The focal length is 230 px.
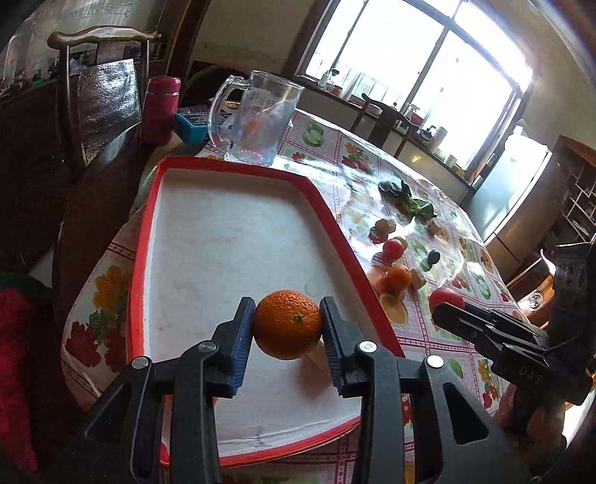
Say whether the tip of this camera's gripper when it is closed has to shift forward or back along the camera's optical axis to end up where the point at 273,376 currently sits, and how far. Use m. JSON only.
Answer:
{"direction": "forward", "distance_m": 0.020}

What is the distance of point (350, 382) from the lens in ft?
0.213

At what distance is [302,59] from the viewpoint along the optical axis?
4.128 ft

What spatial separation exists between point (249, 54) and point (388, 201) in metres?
1.582

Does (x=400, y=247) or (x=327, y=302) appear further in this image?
(x=400, y=247)

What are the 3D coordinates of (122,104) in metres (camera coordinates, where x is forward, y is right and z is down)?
(0.429, -0.457, -0.390)

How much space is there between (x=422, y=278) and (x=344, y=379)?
26.9cm

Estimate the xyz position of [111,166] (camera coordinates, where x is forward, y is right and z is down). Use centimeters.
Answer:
(27.9, -28.6, -12.8)

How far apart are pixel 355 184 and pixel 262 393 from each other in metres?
0.422

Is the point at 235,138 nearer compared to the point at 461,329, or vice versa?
the point at 461,329

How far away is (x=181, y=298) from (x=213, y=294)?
1.07 inches

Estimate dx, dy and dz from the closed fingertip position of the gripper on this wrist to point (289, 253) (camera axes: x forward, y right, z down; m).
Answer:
(0.115, 0.004, -0.025)

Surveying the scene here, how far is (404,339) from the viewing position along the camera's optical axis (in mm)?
220

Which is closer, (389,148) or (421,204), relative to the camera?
(421,204)

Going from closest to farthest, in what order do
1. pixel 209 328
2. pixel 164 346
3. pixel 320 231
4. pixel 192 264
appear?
pixel 164 346
pixel 209 328
pixel 192 264
pixel 320 231

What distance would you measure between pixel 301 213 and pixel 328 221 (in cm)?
4.4

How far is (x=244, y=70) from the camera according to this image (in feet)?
4.295

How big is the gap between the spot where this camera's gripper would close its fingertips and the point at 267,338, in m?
0.033

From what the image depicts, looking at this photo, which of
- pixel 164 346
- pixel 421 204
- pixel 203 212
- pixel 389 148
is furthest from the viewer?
pixel 389 148

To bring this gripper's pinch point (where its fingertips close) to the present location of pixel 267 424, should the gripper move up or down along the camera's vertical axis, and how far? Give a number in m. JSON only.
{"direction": "down", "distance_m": 0.089}

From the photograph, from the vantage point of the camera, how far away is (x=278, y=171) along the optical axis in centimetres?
31.4

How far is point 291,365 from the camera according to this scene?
6.34 inches

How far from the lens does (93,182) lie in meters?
0.242

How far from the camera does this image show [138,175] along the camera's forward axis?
285 millimetres

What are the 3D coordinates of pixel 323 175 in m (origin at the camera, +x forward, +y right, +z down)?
(0.423, 0.072, -0.132)

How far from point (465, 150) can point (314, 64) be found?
143.5cm

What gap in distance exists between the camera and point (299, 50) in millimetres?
1194
